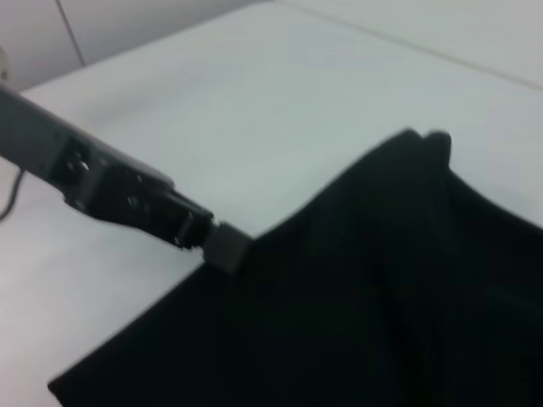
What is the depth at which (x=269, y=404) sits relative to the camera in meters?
0.264

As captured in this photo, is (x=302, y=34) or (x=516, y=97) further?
(x=302, y=34)

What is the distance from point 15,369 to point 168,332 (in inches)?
3.04

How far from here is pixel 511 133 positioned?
1.298ft

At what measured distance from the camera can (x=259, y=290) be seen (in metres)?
0.320

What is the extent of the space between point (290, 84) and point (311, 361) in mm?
302

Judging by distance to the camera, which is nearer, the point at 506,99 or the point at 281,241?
the point at 281,241

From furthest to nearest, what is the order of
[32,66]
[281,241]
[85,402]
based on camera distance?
[32,66]
[281,241]
[85,402]

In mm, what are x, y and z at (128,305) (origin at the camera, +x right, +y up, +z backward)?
(-77, -55, -337)

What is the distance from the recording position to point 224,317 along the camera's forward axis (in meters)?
0.310

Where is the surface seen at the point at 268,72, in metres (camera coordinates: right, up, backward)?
(-0.002, 0.116, -0.551)

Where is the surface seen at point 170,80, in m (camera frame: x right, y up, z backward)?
(-0.094, 0.116, -0.585)

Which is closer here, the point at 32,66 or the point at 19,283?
the point at 19,283

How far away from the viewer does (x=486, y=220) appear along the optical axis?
33.0 centimetres

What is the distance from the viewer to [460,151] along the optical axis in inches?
15.37

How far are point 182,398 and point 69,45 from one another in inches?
21.19

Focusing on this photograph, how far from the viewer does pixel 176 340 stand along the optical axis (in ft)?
1.002

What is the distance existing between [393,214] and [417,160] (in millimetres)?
51

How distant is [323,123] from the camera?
0.456m

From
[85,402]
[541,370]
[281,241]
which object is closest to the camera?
[541,370]

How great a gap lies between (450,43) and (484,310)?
31.2cm

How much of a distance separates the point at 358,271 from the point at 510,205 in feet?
0.325

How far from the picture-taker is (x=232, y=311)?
0.312 meters
